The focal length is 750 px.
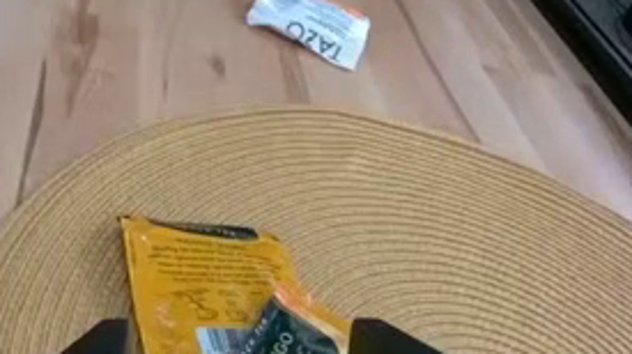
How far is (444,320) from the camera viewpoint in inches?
11.46

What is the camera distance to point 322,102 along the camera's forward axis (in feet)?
1.269

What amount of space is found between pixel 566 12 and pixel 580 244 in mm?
281

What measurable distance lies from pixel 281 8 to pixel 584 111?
7.99 inches

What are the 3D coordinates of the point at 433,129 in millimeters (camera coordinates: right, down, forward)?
(58, -23, 401)

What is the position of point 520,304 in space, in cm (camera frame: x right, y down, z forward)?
(8.1, 5.2, 31.8)

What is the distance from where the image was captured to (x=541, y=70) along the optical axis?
0.527 m

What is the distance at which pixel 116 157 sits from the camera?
288 millimetres

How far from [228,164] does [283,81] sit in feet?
0.288

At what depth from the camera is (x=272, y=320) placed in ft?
0.751

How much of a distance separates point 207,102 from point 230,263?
0.375 ft

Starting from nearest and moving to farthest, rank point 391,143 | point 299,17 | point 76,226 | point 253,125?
point 76,226 < point 253,125 < point 391,143 < point 299,17

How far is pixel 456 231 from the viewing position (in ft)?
1.115

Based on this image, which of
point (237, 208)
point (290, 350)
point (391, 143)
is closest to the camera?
point (290, 350)

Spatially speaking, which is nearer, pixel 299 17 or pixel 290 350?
pixel 290 350

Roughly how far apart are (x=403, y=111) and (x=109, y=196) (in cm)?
19.0

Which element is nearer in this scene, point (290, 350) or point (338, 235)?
point (290, 350)

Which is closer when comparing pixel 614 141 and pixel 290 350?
pixel 290 350

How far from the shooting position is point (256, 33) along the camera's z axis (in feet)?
1.370

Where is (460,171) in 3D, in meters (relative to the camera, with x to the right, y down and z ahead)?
(0.068, -0.002, 0.381)

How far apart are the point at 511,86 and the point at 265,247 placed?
0.892ft

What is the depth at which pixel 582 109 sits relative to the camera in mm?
502

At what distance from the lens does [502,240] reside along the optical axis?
349 mm
